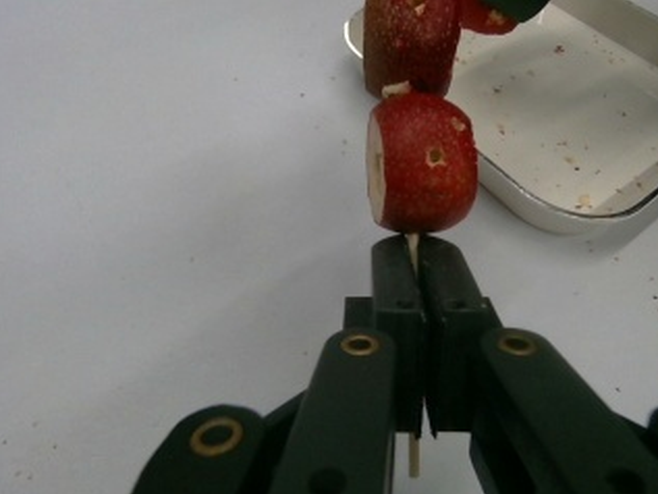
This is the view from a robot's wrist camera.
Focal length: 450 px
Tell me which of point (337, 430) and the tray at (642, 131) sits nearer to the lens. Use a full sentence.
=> Depth-wise, of point (337, 430) and the tray at (642, 131), the nearer is point (337, 430).
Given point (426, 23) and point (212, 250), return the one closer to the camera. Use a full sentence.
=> Of point (212, 250) and point (426, 23), the one nearer the lens is point (426, 23).
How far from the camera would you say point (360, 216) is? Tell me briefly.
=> Looking through the camera, point (360, 216) is about 0.166 m away.
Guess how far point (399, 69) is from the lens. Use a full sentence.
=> In this image, the depth of point (399, 69) is roughly 0.093 m.
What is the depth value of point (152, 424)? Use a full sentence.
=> The distance from the camera to point (152, 424) comes out to 0.127 m.
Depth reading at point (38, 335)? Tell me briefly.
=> Point (38, 335) lies at roughly 0.142 m from the camera.
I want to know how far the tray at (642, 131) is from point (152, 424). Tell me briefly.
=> From the tray at (642, 131) to point (152, 424) it is 0.222 m.
